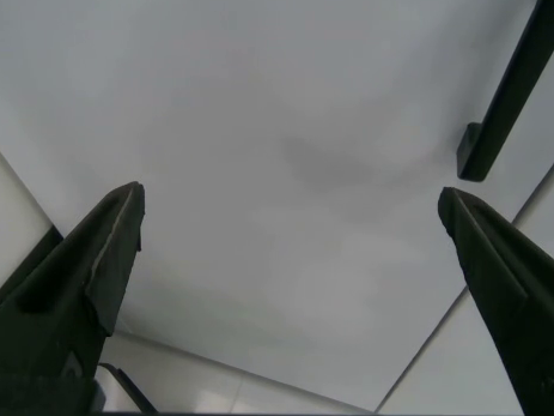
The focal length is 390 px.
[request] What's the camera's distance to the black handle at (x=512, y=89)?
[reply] 15.3 cm.
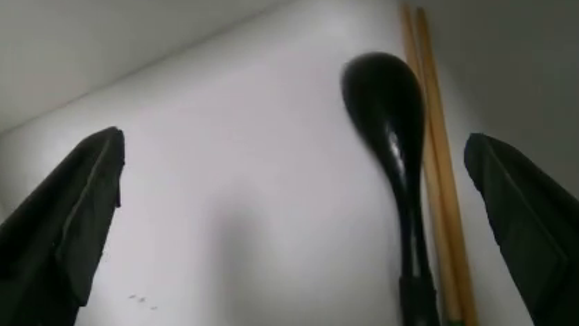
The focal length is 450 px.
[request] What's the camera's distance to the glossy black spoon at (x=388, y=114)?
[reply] 21.6 cm.
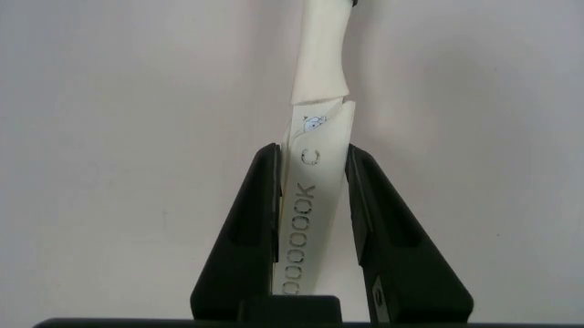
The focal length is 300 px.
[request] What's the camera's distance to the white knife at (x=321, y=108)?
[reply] 11.9 cm.
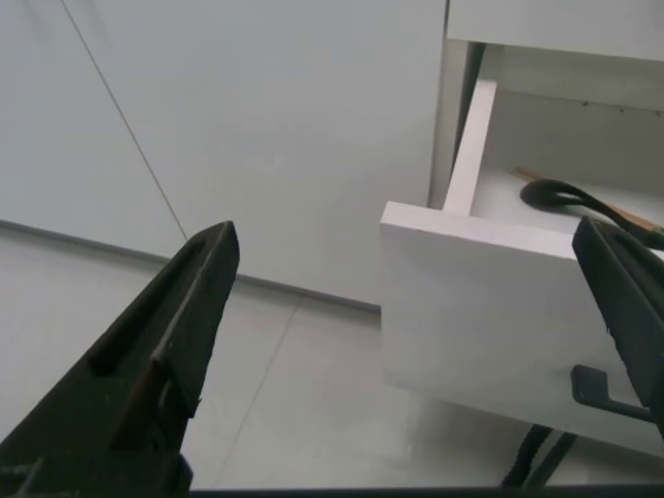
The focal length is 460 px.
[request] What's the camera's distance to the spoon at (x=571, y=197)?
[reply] 46.4 cm.
